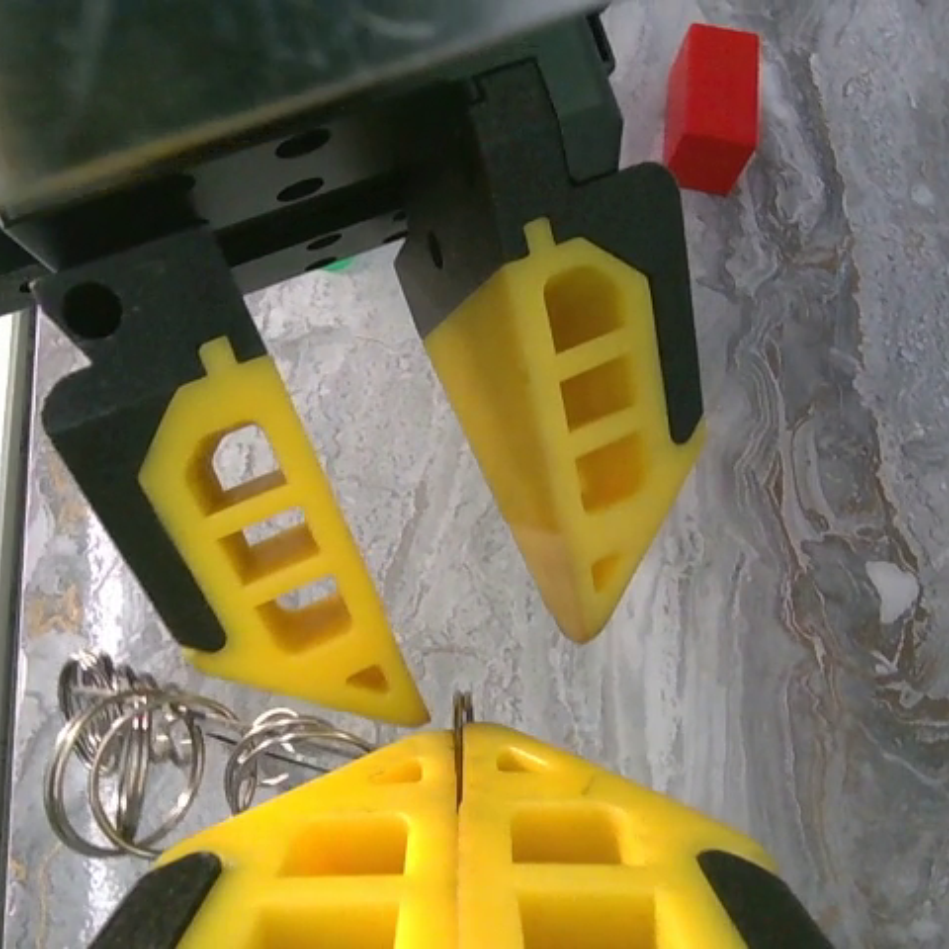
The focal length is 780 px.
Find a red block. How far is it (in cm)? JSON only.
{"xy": [712, 89], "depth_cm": 30.2}
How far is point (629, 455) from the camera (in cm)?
11.3
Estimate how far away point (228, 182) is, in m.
0.089
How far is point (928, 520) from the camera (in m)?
0.277
